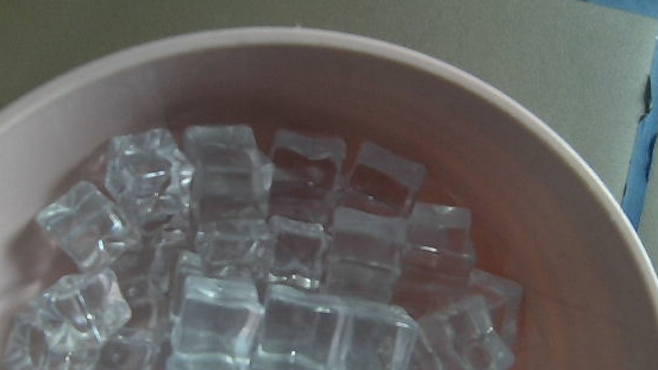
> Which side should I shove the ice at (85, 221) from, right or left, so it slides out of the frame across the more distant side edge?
left
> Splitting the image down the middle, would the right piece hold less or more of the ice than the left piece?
less
